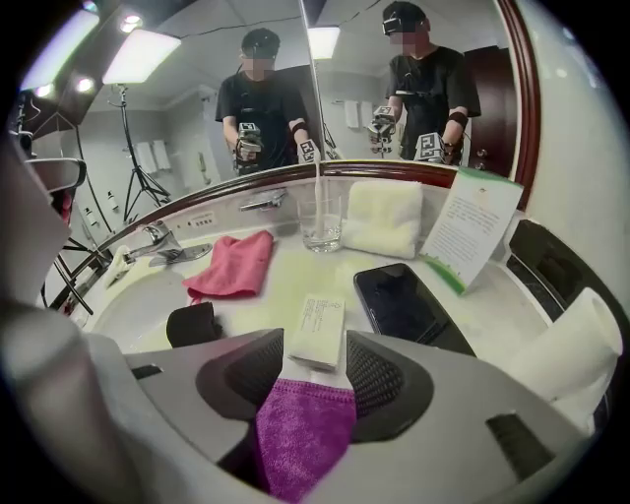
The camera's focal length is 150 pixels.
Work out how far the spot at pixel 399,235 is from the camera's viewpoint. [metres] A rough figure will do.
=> Close to 0.21 metres.
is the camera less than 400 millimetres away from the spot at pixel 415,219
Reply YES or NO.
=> YES
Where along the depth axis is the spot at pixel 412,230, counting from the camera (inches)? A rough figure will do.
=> It's roughly 8 inches from the lens.
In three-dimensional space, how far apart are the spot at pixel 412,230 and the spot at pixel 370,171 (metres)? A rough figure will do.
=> Somewhere around 0.13 metres.
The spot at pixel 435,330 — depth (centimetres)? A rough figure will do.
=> Somewhere near 11 centimetres.
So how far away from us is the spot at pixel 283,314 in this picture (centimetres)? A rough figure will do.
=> Roughly 16 centimetres.
